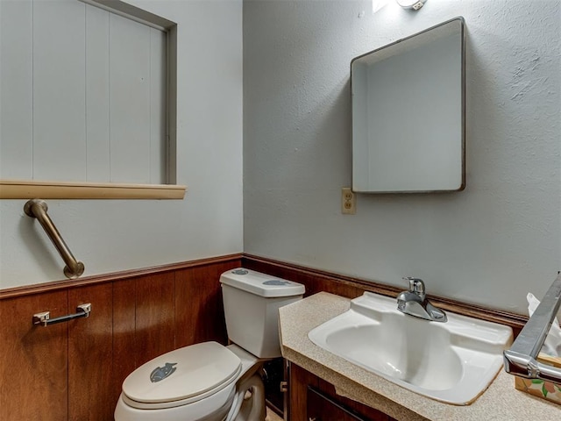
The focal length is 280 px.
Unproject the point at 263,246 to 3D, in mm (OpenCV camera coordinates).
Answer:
(-97, 201, 1600)

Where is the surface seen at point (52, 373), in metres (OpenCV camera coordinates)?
(-0.88, 0.63, 1.10)

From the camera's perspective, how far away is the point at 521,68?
79 cm

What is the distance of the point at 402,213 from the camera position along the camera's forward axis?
1.04 meters

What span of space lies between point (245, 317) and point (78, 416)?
77cm

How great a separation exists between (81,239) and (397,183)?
50.8 inches

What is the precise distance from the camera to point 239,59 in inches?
67.4

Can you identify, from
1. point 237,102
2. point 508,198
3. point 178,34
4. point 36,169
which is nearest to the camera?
point 508,198

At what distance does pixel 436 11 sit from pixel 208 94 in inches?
43.6

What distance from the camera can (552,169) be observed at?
0.75m

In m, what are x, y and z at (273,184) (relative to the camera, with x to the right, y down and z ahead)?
(-0.04, -0.14, 1.52)

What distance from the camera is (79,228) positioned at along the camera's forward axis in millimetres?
1181

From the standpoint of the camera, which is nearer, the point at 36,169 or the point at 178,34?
the point at 36,169

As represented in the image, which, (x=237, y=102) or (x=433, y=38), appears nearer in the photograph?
(x=433, y=38)

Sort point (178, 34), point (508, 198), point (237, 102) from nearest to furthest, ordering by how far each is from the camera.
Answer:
point (508, 198) < point (178, 34) < point (237, 102)

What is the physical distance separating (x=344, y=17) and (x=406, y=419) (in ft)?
4.51

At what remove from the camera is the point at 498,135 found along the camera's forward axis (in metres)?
0.83

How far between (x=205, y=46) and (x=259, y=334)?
151 cm

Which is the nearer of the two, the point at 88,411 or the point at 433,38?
the point at 433,38

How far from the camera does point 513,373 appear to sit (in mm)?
346

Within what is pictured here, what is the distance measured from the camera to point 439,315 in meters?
0.86

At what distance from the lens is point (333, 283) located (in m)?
1.22

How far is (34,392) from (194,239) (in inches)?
32.9
